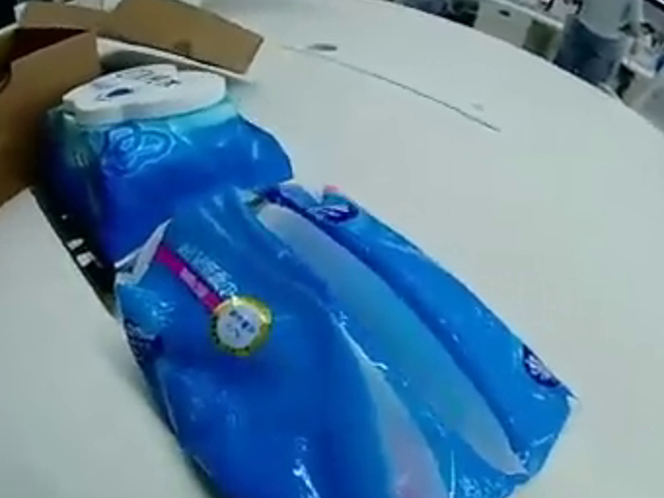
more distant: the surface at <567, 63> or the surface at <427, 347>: the surface at <567, 63>
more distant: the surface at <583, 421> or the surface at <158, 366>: the surface at <583, 421>
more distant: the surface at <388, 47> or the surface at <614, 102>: the surface at <614, 102>
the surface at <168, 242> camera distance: 12.6 centimetres
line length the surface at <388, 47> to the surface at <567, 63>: 233.3 centimetres
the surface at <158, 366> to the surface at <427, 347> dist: 8.0 centimetres
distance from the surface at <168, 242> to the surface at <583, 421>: 18.3 centimetres
